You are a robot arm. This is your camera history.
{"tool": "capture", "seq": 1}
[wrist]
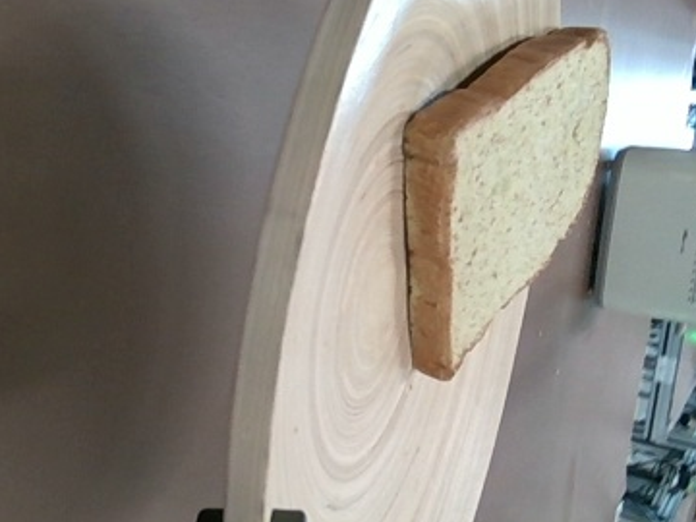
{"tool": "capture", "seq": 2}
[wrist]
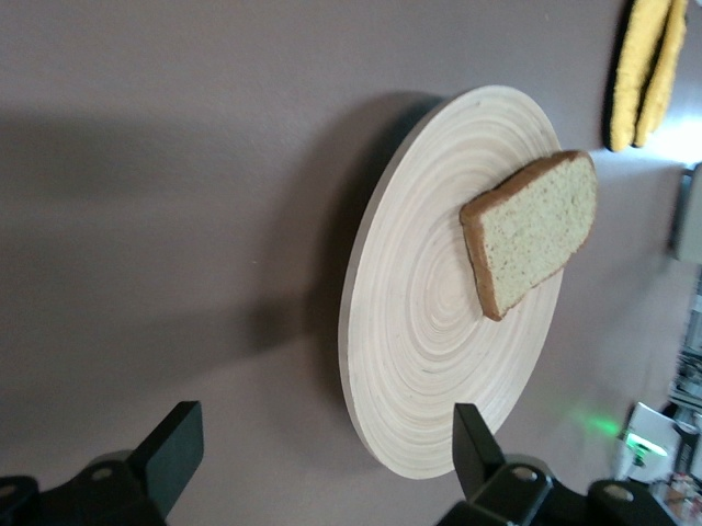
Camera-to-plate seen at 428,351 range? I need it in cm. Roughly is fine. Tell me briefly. The plate seen at 428,351 sits about 34 cm away.
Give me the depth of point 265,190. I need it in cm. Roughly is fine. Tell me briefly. It's 23 cm away.
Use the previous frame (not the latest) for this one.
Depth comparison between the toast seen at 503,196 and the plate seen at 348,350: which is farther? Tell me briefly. The toast, by depth.
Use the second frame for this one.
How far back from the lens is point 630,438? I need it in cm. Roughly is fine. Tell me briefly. 110 cm, roughly.
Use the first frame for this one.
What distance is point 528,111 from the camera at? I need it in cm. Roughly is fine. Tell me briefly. Its depth is about 29 cm.
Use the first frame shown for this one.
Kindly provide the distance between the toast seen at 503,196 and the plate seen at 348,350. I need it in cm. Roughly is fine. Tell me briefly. Straight line: 9 cm.
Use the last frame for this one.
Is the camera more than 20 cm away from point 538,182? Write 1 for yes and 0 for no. 1
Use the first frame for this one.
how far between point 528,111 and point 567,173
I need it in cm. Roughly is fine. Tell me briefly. It comes to 7 cm.
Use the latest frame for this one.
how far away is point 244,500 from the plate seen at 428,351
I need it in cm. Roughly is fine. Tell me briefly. They're about 17 cm apart.
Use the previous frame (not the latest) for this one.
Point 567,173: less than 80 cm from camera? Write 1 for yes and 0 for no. 1
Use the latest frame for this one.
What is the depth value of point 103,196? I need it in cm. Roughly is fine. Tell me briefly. It's about 18 cm away.
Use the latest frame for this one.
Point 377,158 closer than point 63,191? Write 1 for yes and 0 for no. 0
